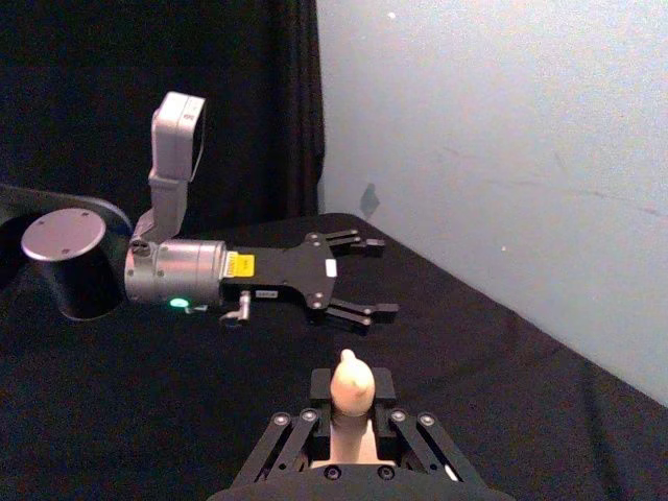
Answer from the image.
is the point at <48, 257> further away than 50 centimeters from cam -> no
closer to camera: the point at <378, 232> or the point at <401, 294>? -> the point at <401, 294>
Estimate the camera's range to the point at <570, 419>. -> 38 centimeters
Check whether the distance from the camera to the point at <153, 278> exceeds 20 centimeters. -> yes
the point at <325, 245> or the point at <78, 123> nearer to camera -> the point at <325, 245>
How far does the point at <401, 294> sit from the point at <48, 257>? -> 42 centimeters
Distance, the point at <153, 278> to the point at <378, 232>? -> 53 centimeters
